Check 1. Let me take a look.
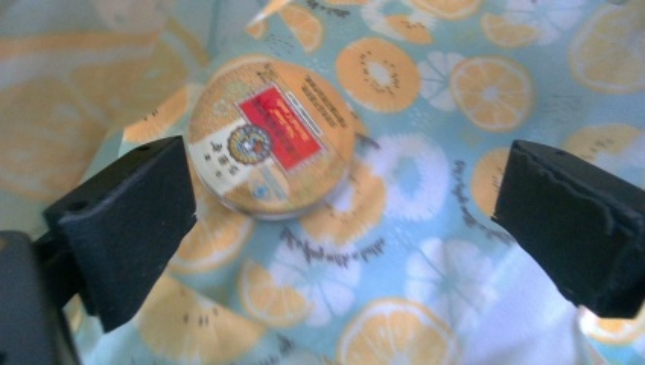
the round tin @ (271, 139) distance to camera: 13.8 cm
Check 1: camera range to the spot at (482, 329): 14.8 cm
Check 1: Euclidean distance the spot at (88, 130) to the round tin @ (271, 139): 8.8 cm
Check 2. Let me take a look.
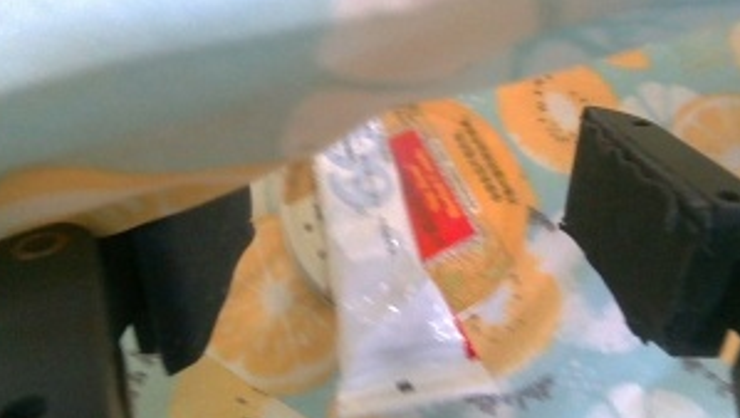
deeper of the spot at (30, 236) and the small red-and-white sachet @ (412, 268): the small red-and-white sachet @ (412, 268)
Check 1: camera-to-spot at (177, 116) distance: 15.9 cm
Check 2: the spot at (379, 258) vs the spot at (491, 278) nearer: the spot at (379, 258)
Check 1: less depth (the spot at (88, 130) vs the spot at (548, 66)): the spot at (88, 130)
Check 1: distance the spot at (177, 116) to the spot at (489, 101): 16.7 cm
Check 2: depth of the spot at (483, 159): 15.8 cm
